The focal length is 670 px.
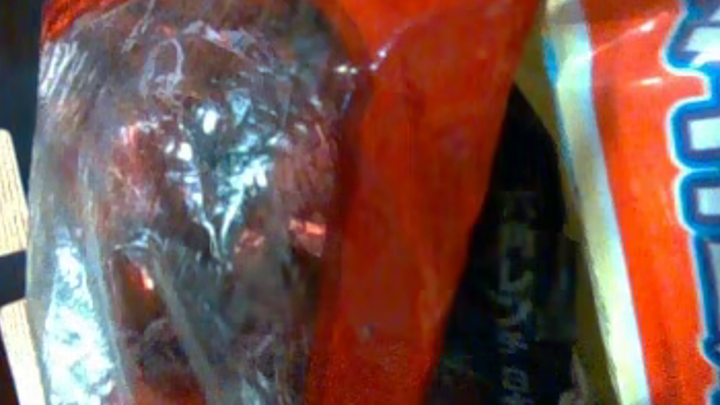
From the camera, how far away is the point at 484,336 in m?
0.089

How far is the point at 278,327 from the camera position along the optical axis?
0.071 meters

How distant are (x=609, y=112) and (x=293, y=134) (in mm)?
32

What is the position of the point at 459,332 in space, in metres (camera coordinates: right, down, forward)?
(0.013, 0.018, 0.090)

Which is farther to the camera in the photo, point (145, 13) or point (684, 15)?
point (145, 13)

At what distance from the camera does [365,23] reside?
0.072 metres

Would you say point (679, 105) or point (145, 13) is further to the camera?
point (145, 13)

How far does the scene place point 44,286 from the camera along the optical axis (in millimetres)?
85

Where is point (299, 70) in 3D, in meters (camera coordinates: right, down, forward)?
(-0.007, -0.014, 0.073)

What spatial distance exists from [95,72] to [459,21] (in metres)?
0.048

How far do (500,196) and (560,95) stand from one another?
0.019 metres

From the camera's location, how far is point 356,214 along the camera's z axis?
2.77 inches

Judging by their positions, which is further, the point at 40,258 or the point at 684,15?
the point at 40,258

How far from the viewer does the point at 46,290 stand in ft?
0.278

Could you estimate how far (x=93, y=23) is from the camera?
9.1 cm

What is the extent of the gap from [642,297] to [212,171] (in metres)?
0.048

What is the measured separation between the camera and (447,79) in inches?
2.82

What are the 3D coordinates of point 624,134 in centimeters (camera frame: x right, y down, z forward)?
(2.6, -0.7, 6.7)

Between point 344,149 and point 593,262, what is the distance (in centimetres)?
2.9

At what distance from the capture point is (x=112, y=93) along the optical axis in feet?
0.274
